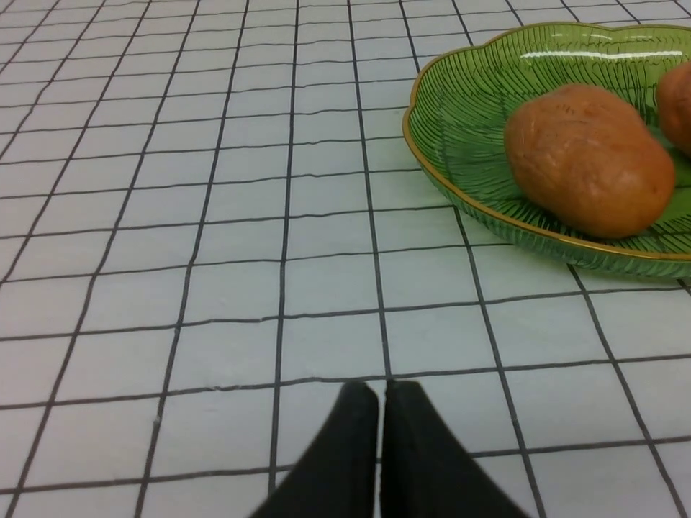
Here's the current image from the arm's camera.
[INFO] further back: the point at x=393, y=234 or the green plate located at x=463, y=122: the green plate located at x=463, y=122
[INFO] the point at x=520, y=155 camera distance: 0.321 m
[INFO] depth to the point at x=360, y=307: 0.307 m
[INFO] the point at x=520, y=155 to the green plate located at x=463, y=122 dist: 0.102 m
